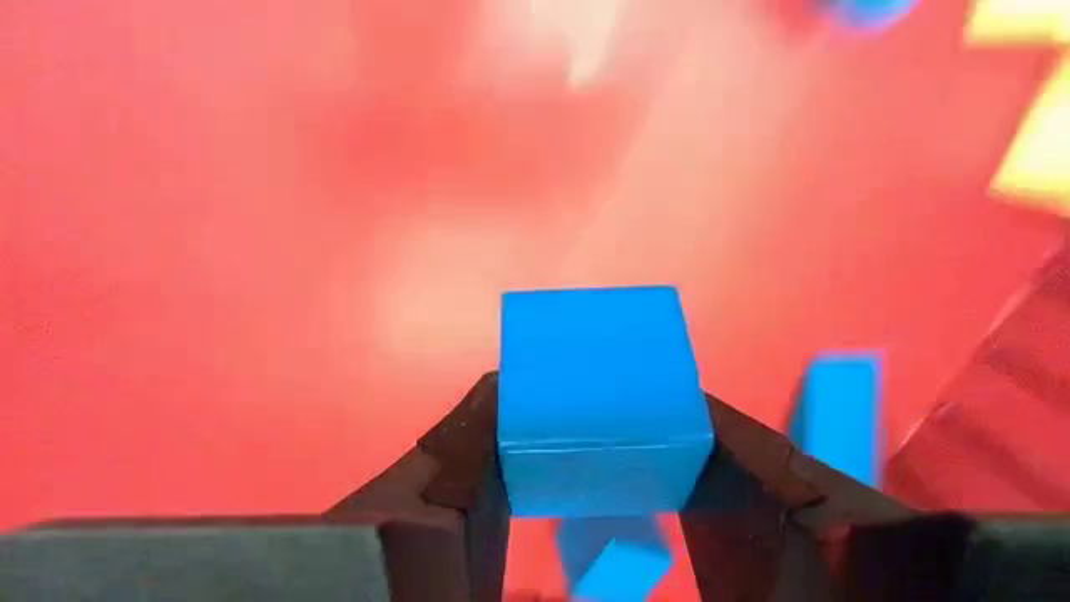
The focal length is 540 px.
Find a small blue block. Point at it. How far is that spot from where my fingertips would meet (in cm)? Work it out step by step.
Where the fingertips would meet: at (589, 400), depth ≈ 11.0 cm
Small blue block: at (614, 550), depth ≈ 19.2 cm
Ahead = object depth − fingertip depth = 19.2 − 11.0 = 8.2 cm
Right of the fingertips ≈ 1.7 cm
Down from the fingertips ≈ 6.8 cm
Distance = √(ahead² + right² + down²) = √(8.2² + 1.7² + 6.8²) = 10.8 cm
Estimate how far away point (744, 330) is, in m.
0.20
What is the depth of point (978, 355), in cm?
22.1
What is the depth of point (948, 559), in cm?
3.7
